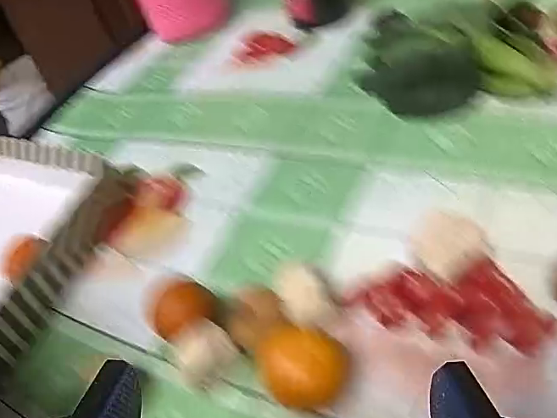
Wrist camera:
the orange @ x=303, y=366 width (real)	3.5 cm.
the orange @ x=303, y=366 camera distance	18.2 cm.
